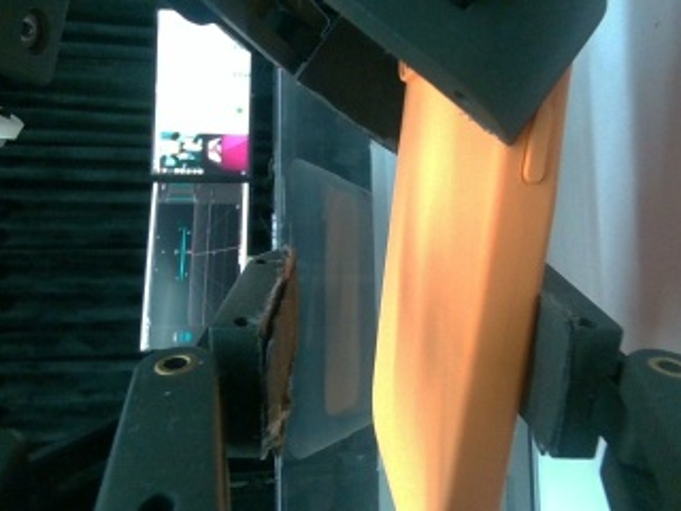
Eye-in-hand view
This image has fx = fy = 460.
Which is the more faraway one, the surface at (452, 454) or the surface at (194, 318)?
The surface at (194, 318), by depth.

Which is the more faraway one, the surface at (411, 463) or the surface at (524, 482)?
The surface at (524, 482), by depth.

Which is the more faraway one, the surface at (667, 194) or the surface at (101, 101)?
The surface at (101, 101), by depth.

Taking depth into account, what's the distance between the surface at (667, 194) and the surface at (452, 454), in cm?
I get 9.7 centimeters.

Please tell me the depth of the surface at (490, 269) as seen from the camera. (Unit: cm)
Around 6.6 centimeters.

